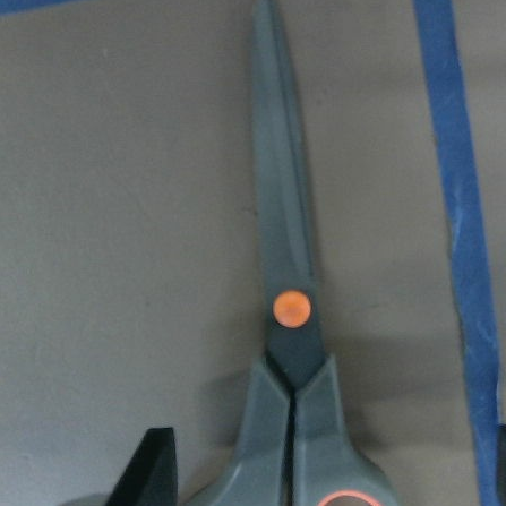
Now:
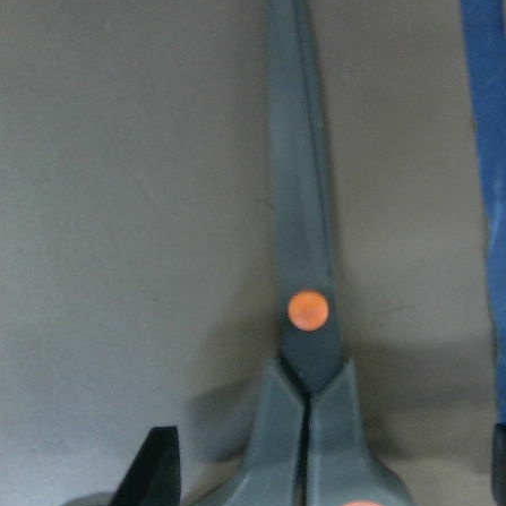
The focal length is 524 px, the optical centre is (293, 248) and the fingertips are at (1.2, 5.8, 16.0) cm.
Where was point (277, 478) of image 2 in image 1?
[266, 470]
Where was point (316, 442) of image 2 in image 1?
[302, 434]
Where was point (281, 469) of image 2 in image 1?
[269, 461]
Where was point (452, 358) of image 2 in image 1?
[423, 350]
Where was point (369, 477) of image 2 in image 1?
[351, 466]
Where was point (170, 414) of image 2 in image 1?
[162, 414]
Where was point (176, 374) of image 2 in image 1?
[167, 374]
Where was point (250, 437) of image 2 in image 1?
[240, 431]
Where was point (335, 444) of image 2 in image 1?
[319, 435]
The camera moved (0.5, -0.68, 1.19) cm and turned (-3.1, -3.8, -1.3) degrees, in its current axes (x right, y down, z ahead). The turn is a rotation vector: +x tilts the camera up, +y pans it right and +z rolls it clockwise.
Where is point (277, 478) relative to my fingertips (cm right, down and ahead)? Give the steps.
Match in image 1: (266, 470)
Lens distortion: small
Corrected for the turn = (266, 470) rotated by (3.1, 3.8, 1.3) degrees = (296, 437)
Parallax in y = 437 - 478 = -41 px
Pixels from centre = 437 - 248 = 189 px
Depth = (focal length * move down - pixels from centre * move ahead) / parallax = (524 * (-0.68) - 189 * 1.19) / (-41) = (-356.32 - 224.91) / (-41) = -581.23 / (-41) = 14.2 cm
Right of the camera = (x - centre x) * depth / focal length = (277 - 293) * 14.2 / 524 = -0.4 cm
Down from the camera = (y - centre y) * depth / focal length = (478 - 248) * 14.2 / 524 = 6.2 cm
Offset = (right, down, depth) - fingertips = (-0.4, 6.2, 14.2) - (1.2, 5.8, 16.0) = (-1.6, 0.4, -1.8) cm
Would closing now pinch that exact spot? yes
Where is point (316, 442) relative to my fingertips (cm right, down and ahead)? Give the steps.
Match in image 1: (302, 434)
Lens distortion: small
Corrected for the turn = (302, 434) rotated by (3.1, 3.8, 1.3) degrees = (333, 404)
Parallax in y = 404 - 442 = -38 px
Pixels from centre = 404 - 248 = 156 px
Depth = (focal length * move down - pixels from centre * move ahead) / parallax = (524 * (-0.68) - 156 * 1.19) / (-38) = (-356.32 - 185.64) / (-38) = -541.96 / (-38) = 14.3 cm
Right of the camera = (x - centre x) * depth / focal length = (316 - 293) * 14.3 / 524 = 0.6 cm
Down from the camera = (y - centre y) * depth / focal length = (442 - 248) * 14.3 / 524 = 5.3 cm
Offset = (right, down, depth) - fingertips = (0.6, 5.3, 14.3) - (1.2, 5.8, 16.0) = (-0.6, -0.5, -1.7) cm
Would closing now pinch that exact spot? yes
